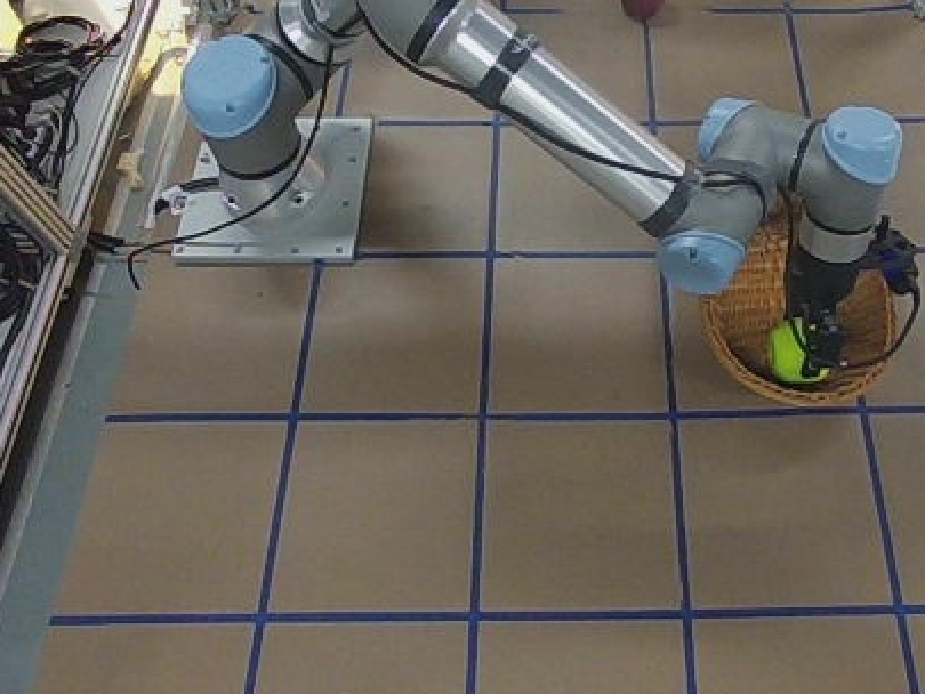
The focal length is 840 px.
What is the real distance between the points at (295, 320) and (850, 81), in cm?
92.7
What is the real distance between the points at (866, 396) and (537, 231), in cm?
49.6
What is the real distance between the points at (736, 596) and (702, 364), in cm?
29.1
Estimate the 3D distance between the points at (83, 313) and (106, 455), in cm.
120.9
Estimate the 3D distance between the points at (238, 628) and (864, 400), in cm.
79.4
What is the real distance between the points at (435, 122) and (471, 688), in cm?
80.8
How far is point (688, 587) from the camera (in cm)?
96.0
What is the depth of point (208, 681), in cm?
91.7
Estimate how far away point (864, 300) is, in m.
1.089
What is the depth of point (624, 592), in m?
0.959
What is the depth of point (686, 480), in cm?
102.2
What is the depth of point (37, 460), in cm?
187.7
